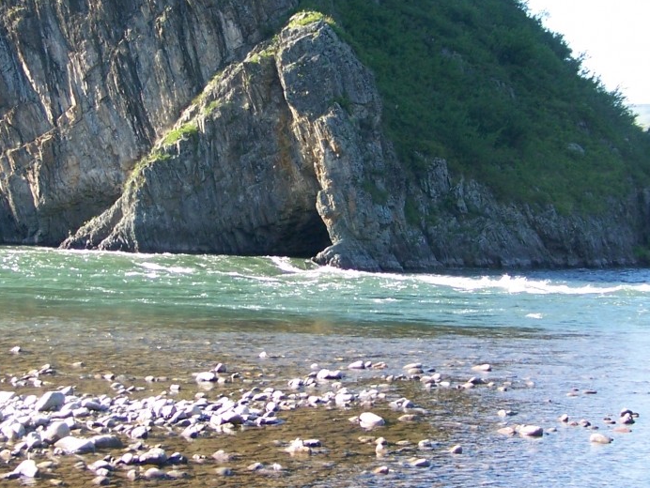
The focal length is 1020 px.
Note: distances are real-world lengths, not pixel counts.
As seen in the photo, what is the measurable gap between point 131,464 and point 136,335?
39.2ft

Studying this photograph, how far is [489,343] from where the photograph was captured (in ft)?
87.8

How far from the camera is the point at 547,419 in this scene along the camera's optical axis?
18.3 metres

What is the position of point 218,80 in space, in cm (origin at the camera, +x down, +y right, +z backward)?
(-869, -565, -5348)

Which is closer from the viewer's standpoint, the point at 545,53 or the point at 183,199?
the point at 183,199

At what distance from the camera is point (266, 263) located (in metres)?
48.4

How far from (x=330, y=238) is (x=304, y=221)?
1610mm

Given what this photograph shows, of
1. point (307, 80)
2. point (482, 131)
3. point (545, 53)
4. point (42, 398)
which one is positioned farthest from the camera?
point (545, 53)

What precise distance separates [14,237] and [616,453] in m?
51.3

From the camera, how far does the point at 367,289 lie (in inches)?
1540

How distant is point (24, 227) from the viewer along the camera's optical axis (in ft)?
199

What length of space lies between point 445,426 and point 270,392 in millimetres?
3302

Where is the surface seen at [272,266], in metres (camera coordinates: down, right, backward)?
(1.03, -2.40, -46.81)

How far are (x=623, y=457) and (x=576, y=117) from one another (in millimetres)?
57445

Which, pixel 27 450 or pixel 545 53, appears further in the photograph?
pixel 545 53

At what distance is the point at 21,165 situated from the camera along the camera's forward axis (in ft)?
196

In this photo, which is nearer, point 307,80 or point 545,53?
point 307,80

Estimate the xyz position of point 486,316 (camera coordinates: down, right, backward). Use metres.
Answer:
(2.22, 4.96, -32.26)

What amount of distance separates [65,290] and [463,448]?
73.1ft

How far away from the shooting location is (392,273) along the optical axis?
47494mm

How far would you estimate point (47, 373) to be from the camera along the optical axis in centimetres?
2015

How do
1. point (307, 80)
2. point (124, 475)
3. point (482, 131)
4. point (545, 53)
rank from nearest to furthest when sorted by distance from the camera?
point (124, 475) → point (307, 80) → point (482, 131) → point (545, 53)

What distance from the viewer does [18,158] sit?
2353 inches
